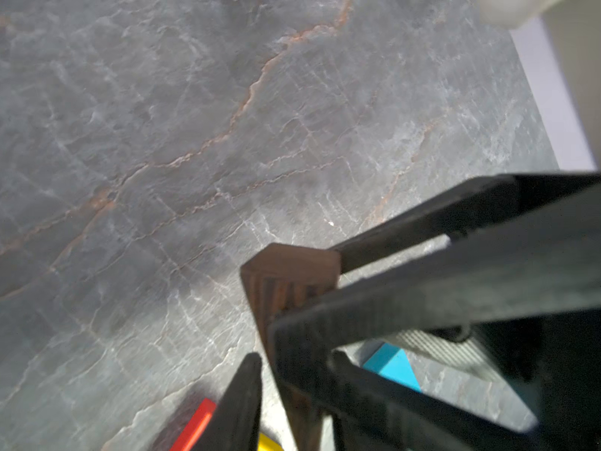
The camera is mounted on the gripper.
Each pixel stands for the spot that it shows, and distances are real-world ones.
- Distance, the spot at pixel <490, 93> to the spot at pixel <199, 27>?
- 31.1 cm
- Which has the lower depth value, the spot at pixel <178, 382> or the spot at pixel <490, 93>?
- the spot at pixel <178, 382>
- If I'm looking through this camera, how far away is the spot at pixel <199, 27>?
- 15.5 cm
